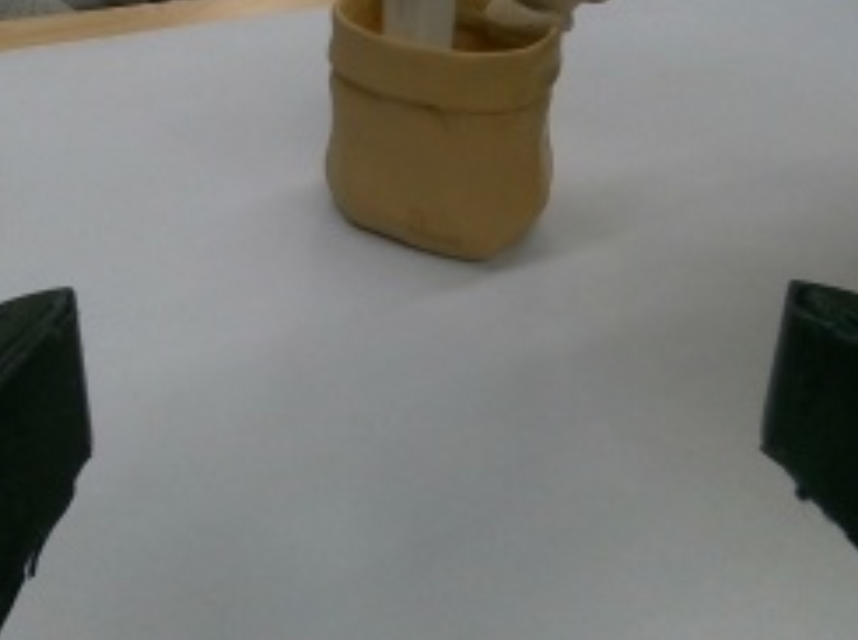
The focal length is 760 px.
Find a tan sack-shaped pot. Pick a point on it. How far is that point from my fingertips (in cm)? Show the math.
Where the fingertips would meet: pixel (412, 316), depth ≈ 11.2 cm
Tan sack-shaped pot: pixel (439, 141), depth ≈ 24.4 cm
Ahead = object depth − fingertip depth = 24.4 − 11.2 = 13.2 cm
Right of the fingertips ≈ 2.1 cm
Down from the fingertips ≈ -4.8 cm
Distance = √(ahead² + right² + down²) = √(13.2² + 2.1² + (-4.8)²) = 14.2 cm
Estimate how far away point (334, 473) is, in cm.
20.0
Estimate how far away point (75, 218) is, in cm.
28.1
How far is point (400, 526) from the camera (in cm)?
18.8
